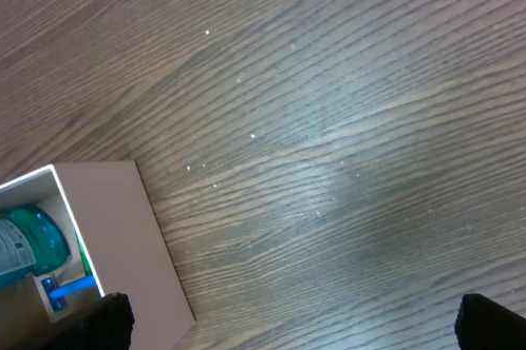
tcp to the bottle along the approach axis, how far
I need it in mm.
Approx. 207 mm.

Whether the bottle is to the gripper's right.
Nope.

